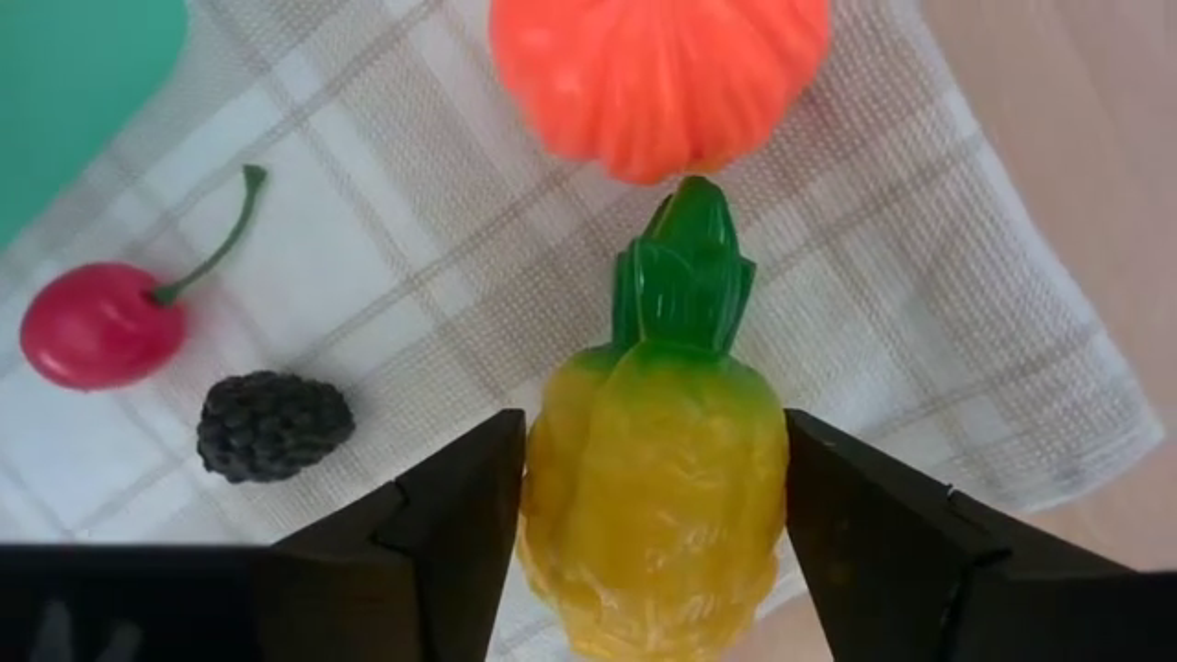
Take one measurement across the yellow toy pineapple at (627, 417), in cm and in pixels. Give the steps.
Actual size ≈ 3.8 cm
Edges: (539, 414), (786, 425)
Size in the image = √((786 − 539)² + (425 − 414)²) = 247 px
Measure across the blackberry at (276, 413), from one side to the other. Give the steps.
Actual size ≈ 2.1 cm
Edges: (276, 372), (276, 480)
Size in the image = 480 − 372 = 108 px
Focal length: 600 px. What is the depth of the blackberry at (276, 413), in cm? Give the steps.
Distance from the camera = focal length × actual size / size in the image = 600 × 2.1 / 108 = 11.7 cm
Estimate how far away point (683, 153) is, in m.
0.084
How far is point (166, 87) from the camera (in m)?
0.116
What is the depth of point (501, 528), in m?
0.093
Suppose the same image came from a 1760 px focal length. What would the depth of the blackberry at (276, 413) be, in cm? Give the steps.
Distance from the camera = focal length × actual size / size in the image = 1760 × 2.1 / 108 = 34.2 cm
